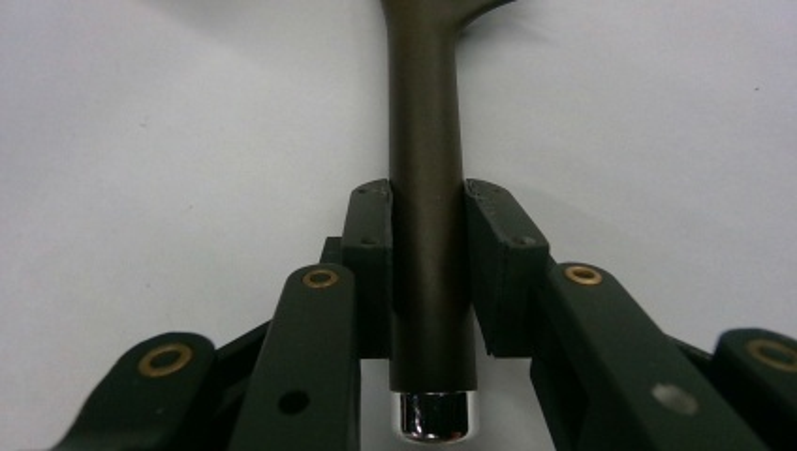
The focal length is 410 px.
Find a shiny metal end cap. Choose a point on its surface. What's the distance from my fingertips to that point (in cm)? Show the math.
Where the fingertips would meet: pixel (430, 249), depth ≈ 11.2 cm
Shiny metal end cap: pixel (435, 419), depth ≈ 7.6 cm
Ahead = object depth - fingertip depth = 7.6 - 11.2 = -3.6 cm
Right of the fingertips ≈ -0.2 cm
Down from the fingertips ≈ 3.0 cm
Straight-line distance = sqrt(ahead^2 + right^2 + down^2) = sqrt((-3.6)^2 + (-0.2)^2 + 3.0^2) = 4.7 cm
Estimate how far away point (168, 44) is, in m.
0.135
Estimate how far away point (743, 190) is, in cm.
10.7
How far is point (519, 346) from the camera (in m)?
0.077
